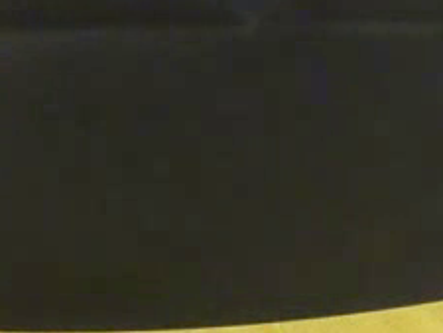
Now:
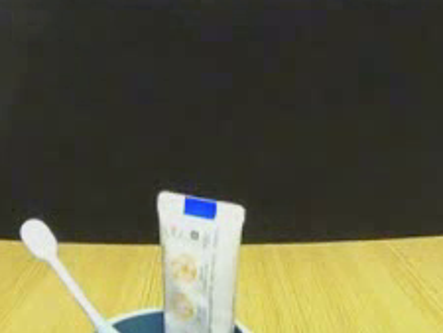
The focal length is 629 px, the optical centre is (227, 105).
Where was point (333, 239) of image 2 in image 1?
[211, 324]
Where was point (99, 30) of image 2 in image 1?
out of view
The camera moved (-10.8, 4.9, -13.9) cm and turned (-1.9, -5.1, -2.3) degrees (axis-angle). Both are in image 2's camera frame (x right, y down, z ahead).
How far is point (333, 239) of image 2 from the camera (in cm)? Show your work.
Match in image 1: (211, 324)
Lens distortion: too large to triangulate
Depth by eye: about 74.7 cm
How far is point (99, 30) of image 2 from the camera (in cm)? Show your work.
Match in image 1: out of view, so can't triangulate
Depth by eye: about 68.3 cm
